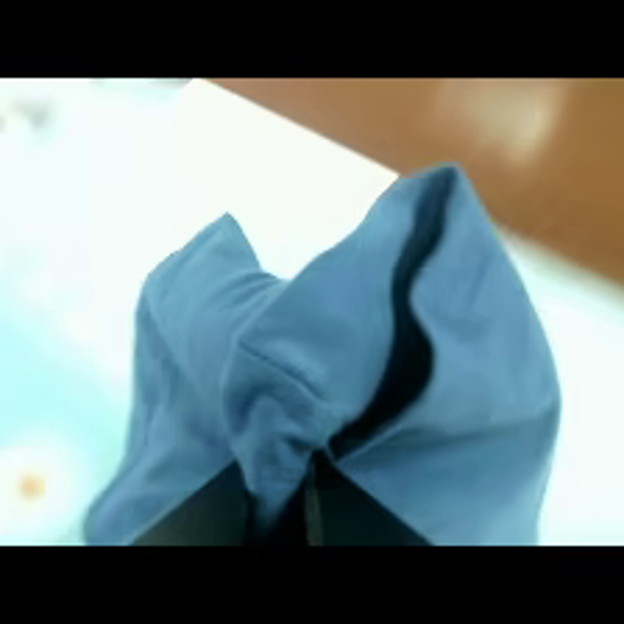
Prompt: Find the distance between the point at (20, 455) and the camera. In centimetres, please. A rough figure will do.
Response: 62

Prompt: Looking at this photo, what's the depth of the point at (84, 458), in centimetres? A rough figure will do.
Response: 61

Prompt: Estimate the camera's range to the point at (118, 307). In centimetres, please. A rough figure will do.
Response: 68

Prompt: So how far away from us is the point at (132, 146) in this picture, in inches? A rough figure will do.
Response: 30

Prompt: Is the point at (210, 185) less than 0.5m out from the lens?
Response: no

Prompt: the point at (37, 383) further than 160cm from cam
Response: no

